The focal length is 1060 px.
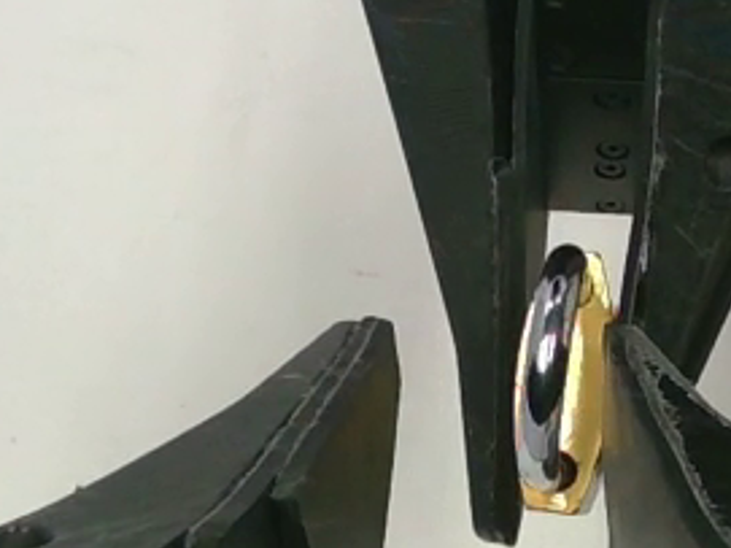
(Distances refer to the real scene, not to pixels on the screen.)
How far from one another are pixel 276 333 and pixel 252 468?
479mm

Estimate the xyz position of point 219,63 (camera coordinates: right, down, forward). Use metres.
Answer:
(-0.088, -0.130, 0.663)

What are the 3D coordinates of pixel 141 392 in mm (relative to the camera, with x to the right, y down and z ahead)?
(-112, 60, 567)

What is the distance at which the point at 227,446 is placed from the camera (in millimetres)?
100

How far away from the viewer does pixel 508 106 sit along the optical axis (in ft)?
0.607

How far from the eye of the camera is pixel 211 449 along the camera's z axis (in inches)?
3.91

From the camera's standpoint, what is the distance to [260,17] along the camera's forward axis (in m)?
0.678

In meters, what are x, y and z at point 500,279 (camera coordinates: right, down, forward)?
(0.025, 0.001, 0.191)

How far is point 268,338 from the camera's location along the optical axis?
57.1cm

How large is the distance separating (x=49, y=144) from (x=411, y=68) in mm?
512

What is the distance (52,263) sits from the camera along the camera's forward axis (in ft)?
2.004

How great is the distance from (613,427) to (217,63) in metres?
0.568

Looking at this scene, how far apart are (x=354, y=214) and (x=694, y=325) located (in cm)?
41.9

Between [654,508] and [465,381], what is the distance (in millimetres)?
109

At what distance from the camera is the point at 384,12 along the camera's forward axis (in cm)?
17.2

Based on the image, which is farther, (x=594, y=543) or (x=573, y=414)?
(x=594, y=543)

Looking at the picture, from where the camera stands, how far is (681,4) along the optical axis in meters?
0.157

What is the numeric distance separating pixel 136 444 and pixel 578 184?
37.6 centimetres

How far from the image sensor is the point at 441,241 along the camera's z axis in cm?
19.3
